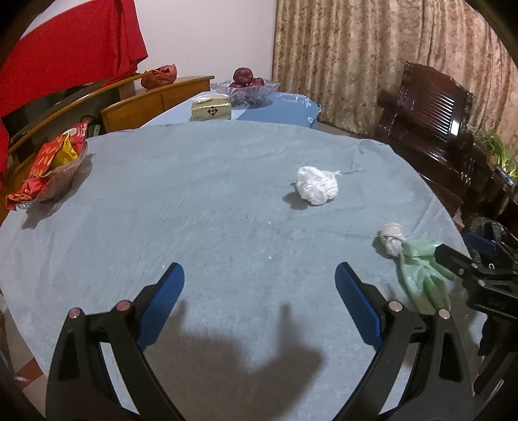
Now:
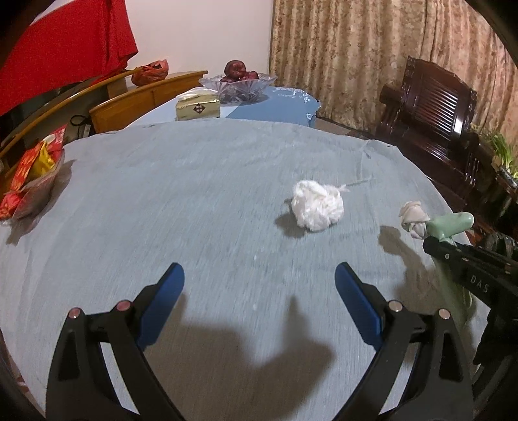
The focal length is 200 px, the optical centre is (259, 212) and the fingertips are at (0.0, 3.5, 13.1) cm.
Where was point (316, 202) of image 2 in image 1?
[315, 182]
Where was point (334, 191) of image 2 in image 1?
[330, 174]
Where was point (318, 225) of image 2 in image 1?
[317, 199]
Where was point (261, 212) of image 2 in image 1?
[271, 192]
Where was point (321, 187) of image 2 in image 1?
[320, 172]
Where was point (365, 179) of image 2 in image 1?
[357, 169]
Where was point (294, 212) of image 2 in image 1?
[299, 191]
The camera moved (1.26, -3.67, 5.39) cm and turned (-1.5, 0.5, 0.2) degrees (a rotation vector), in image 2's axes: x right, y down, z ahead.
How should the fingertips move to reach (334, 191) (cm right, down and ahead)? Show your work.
In image 1: (330, 174)
Lens distortion: small
With the camera's turn undone = (330, 174) rotated by (1.5, -0.5, -0.2) degrees = (328, 168)
Shift in y = 168 − 191 = -23 px
Pixels from centre = 168 − 212 = -44 px
Depth = (focal length × move down − pixels from centre × move ahead) ÷ shift = (200 × (-3.67) − (-44) × 5.39) ÷ (-23) = (-734 − (-237.16)) ÷ (-23) = -496.84 ÷ (-23) = 21.6 cm
Right of the camera ≈ 8.5 cm
Down from the camera ≈ -2.5 cm
From the fingertips = (right, down, depth) − fingertips = (8.5, -2.5, 21.6) − (0.0, 3.5, 13.1) = (8.5, -6.0, 8.5) cm
Between the fingers? no
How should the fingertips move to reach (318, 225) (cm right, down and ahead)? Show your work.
In image 1: (317, 199)
Lens distortion: small
With the camera's turn undone = (317, 199) rotated by (1.5, -0.5, -0.2) degrees = (315, 194)
Shift in y = 194 − 225 = -31 px
Pixels from centre = 194 − 212 = -18 px
Depth = (focal length × move down − pixels from centre × move ahead) ÷ shift = (200 × (-3.67) − (-18) × 5.39) ÷ (-31) = (-734 − (-97.02)) ÷ (-31) = -636.98 ÷ (-31) = 20.5 cm
Right of the camera ≈ 6.2 cm
Down from the camera ≈ 1.3 cm
From the fingertips = (right, down, depth) − fingertips = (6.2, 1.3, 20.5) − (0.0, 3.5, 13.1) = (6.2, -2.2, 7.4) cm
Between the fingers? no
